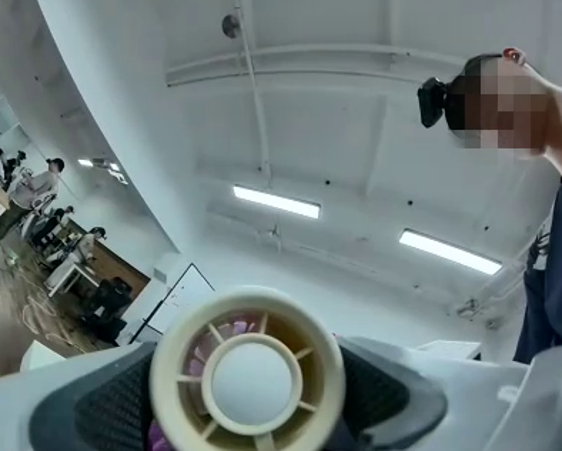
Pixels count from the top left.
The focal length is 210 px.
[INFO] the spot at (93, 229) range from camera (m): 3.08
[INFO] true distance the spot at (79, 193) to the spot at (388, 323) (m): 7.55
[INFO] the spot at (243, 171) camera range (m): 3.41
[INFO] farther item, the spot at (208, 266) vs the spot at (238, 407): spot at (208, 266)
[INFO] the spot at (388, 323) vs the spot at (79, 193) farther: spot at (79, 193)
